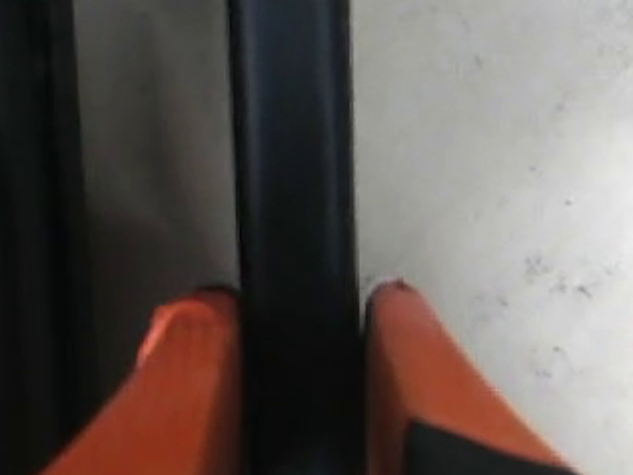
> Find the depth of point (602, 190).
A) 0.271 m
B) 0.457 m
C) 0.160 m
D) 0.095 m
C)
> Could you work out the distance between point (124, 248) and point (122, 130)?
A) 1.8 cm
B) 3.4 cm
A)
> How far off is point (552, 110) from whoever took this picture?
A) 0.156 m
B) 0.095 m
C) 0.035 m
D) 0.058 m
A)
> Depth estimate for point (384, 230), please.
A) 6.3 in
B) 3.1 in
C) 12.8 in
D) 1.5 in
A)
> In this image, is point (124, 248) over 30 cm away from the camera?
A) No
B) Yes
A)
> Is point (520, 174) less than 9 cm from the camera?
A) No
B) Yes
A)
